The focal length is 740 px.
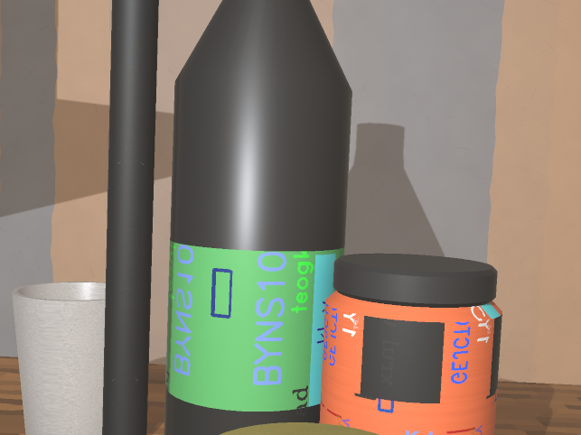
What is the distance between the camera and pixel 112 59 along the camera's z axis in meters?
0.319

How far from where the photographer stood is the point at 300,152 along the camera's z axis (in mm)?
335

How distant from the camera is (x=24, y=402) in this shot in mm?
445

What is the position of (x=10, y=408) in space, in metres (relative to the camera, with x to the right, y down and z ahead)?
(-0.217, 0.148, 0.578)

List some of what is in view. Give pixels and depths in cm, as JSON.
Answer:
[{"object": "cup", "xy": [61, 378], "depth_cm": 42.9}, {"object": "jar", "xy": [417, 363], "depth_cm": 29.7}]

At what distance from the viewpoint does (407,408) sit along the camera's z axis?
0.980ft

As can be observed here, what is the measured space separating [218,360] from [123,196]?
0.282 feet

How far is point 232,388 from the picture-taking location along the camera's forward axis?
337 millimetres

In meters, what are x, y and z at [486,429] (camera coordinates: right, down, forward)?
(0.084, 0.091, 0.313)

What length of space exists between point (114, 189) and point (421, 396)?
0.156 m

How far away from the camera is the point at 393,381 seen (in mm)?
300

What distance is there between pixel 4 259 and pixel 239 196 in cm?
62.4

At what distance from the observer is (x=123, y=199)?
0.318 meters

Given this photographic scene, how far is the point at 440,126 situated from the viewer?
83.7cm
